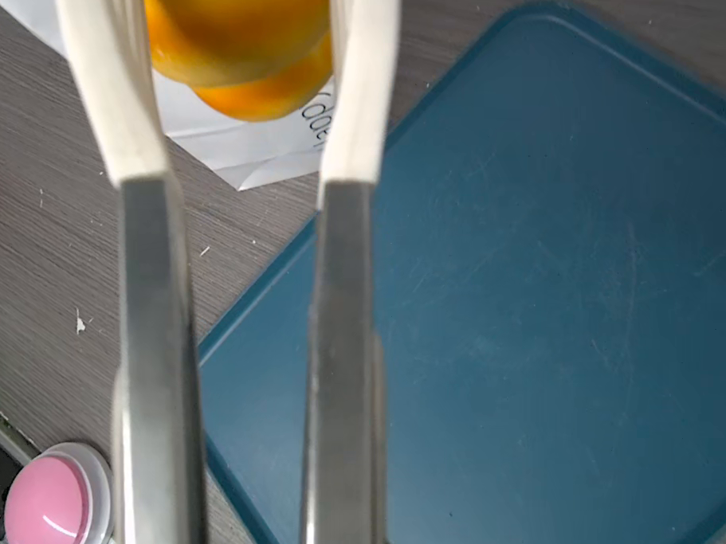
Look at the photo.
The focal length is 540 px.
1. what depth is the spot at (437, 323) at
(A) 0.16 m
(B) 0.24 m
(C) 0.36 m
C
2. depth from camera for the spot at (452, 116)
(A) 0.25 m
(B) 0.59 m
(C) 0.38 m
C
3. Find the real distance, not the image one, between the spot at (672, 127) and the spot at (605, 37).
(A) 0.04 m
(B) 0.03 m
(C) 0.07 m
(D) 0.10 m
C
4. Which is at a greater distance from the camera, the spot at (672, 127) or the spot at (101, 348)?
(A) the spot at (101, 348)
(B) the spot at (672, 127)
A
5. How far does the spot at (101, 348) sit from the spot at (482, 158)?
(A) 0.09 m
(B) 0.17 m
(C) 0.05 m
(D) 0.32 m
D
6. Roughly how far is the spot at (452, 116) from the spot at (437, 323) in the actual scene?
(A) 0.62 m
(B) 0.29 m
(C) 0.13 m
C
7. What depth would a depth sensor at the camera report for the spot at (386, 21)?
(A) 0.04 m
(B) 0.07 m
(C) 0.13 m
(D) 0.25 m
B
8. From this vantage point, how far off is the spot at (482, 158)?
(A) 0.18 m
(B) 0.09 m
(C) 0.37 m
C
